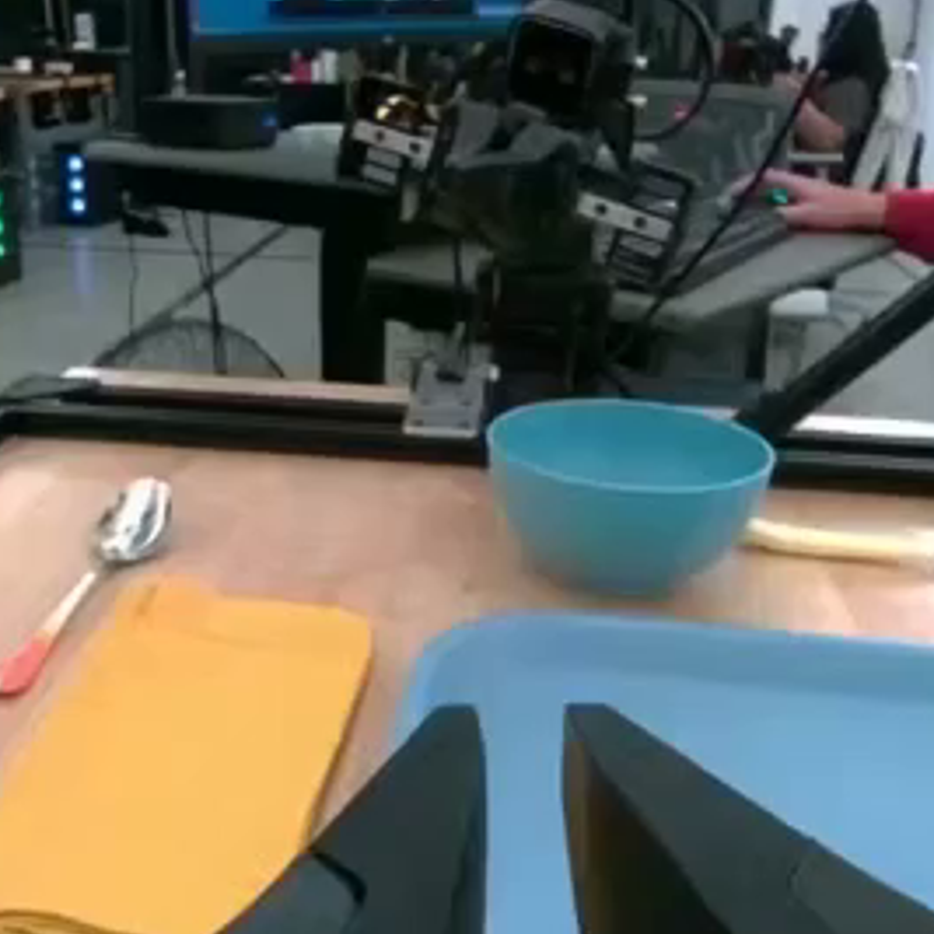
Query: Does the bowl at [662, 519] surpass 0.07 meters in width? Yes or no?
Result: Yes.
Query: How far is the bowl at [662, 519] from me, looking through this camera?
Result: Approximately 22.5 inches.
